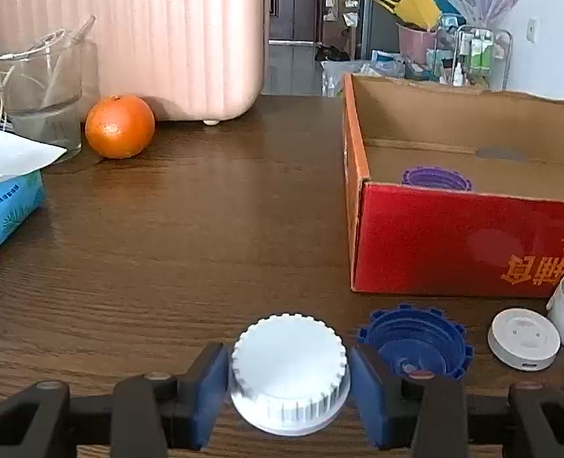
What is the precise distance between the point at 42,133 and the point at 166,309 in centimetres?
25.5

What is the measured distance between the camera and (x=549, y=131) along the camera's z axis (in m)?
0.443

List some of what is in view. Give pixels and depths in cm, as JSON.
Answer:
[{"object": "bench", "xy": [162, 255], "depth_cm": 31.3}, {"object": "white ribbed cap", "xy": [291, 375], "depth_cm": 14.1}, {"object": "red cardboard box", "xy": [527, 242], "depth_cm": 25.2}, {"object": "blue cap", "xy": [417, 345], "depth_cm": 23.3}]

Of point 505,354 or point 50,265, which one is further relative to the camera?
point 50,265

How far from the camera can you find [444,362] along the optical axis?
22.2 centimetres

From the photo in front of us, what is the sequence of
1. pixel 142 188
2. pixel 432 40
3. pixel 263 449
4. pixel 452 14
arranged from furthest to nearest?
pixel 432 40 > pixel 452 14 > pixel 142 188 > pixel 263 449

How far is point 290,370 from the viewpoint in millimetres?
143

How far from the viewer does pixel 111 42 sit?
1.467ft

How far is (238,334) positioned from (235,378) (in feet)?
0.379

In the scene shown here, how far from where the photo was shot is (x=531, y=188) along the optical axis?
408 millimetres

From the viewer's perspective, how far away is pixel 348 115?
1.079ft

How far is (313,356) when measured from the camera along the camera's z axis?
147 mm

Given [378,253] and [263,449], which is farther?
[378,253]

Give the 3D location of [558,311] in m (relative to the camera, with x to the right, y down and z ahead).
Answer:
(0.154, 0.046, 0.244)

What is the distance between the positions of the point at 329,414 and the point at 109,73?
0.433 m

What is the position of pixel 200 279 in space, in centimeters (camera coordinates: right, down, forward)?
(-4.9, 3.0, 29.4)

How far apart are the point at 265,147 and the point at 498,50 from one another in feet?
5.964

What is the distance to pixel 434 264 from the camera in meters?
0.266
